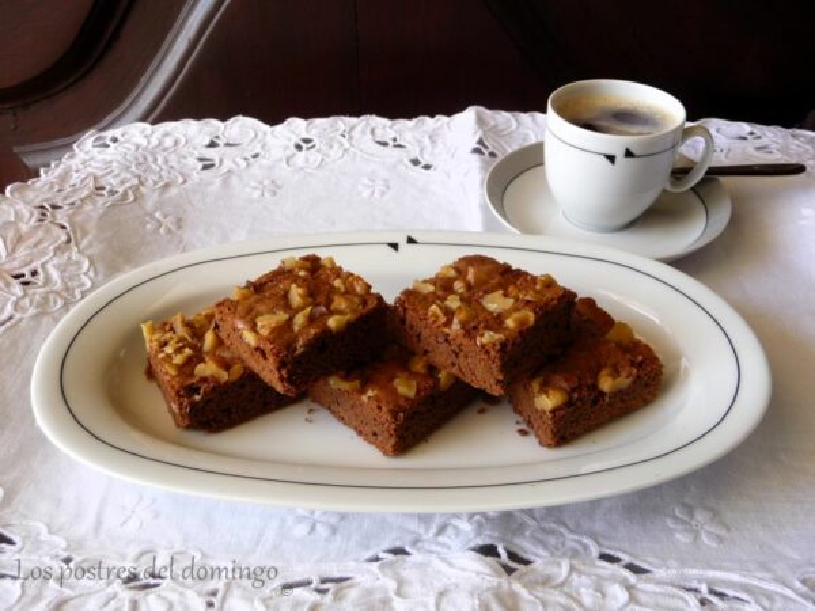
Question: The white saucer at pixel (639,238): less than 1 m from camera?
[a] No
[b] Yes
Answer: b

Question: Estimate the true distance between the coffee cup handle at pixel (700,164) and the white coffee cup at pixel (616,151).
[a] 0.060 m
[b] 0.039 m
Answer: a

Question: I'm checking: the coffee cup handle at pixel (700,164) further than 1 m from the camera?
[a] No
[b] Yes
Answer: a

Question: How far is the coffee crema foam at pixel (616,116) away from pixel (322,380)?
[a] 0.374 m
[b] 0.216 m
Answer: b

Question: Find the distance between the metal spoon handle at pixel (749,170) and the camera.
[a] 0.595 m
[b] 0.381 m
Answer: a

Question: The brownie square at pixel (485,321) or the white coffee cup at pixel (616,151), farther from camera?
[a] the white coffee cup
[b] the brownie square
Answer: a

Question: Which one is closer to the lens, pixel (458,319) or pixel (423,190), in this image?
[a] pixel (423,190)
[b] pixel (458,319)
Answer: b

